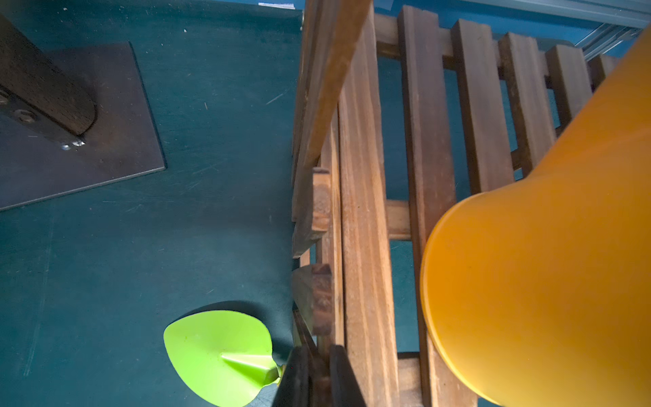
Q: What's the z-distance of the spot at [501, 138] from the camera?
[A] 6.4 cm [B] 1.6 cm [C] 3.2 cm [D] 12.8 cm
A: D
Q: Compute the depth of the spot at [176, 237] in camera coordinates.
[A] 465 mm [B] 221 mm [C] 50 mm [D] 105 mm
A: B
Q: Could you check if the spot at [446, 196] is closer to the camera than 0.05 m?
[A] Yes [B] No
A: B
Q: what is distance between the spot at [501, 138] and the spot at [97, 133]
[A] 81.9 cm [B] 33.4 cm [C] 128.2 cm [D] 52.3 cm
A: B
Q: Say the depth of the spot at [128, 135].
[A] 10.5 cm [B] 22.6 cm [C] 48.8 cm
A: B
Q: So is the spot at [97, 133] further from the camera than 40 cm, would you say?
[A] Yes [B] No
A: B
